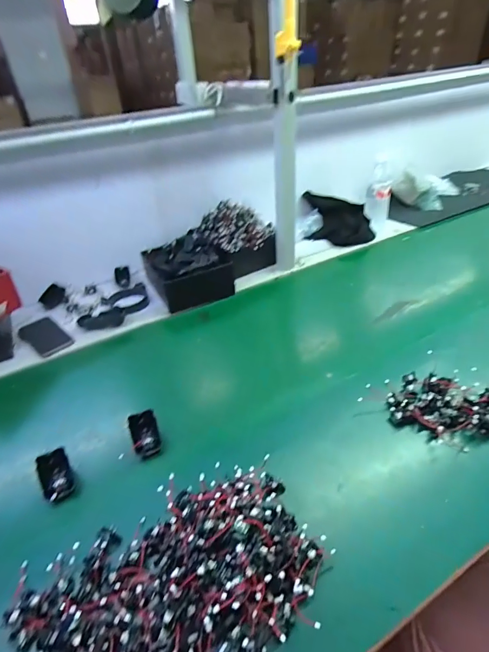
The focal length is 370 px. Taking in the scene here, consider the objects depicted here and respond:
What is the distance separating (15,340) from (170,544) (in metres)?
0.63

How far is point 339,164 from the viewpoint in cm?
150.8

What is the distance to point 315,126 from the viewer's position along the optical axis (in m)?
1.41

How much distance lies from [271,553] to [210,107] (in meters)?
1.01

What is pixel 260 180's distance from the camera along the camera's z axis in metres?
1.23

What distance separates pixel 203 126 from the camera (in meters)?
1.06

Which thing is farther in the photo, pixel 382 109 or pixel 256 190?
pixel 382 109

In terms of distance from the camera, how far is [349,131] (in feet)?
4.88

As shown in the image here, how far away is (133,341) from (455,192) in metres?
1.35

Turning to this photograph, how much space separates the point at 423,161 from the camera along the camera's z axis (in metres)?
1.68

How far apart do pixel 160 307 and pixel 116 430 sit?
320 mm

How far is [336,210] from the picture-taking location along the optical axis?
47.11 inches

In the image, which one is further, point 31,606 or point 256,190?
point 256,190

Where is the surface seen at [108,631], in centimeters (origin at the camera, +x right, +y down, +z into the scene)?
(-14.2, 31.9, 38.6)

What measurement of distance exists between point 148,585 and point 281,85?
2.863 feet

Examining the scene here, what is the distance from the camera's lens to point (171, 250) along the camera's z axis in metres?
0.94

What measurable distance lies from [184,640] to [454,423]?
45.5cm

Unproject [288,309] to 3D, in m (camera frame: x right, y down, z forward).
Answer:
(0.129, -0.048, 1.079)

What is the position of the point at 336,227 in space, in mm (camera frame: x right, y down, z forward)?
(288, -308, 1161)

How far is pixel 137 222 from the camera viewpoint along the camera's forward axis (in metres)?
1.20

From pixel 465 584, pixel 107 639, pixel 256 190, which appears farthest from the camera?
pixel 256 190

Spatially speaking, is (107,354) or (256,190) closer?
(107,354)

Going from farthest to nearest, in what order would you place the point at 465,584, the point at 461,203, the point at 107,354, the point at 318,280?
the point at 461,203 > the point at 318,280 > the point at 107,354 > the point at 465,584
